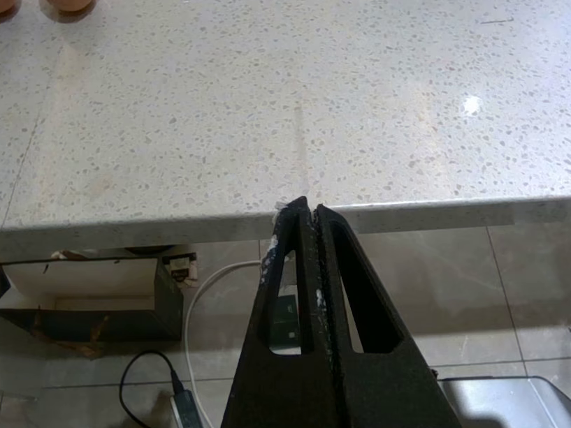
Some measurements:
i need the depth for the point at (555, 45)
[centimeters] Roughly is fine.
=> 34 centimeters
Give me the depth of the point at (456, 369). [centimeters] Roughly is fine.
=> 105 centimeters
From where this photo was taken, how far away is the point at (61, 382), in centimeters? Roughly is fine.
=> 101 centimeters
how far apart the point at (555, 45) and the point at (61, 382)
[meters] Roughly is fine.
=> 1.11 meters
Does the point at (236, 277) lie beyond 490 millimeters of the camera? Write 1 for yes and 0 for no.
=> 1
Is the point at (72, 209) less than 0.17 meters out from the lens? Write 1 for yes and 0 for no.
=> 0
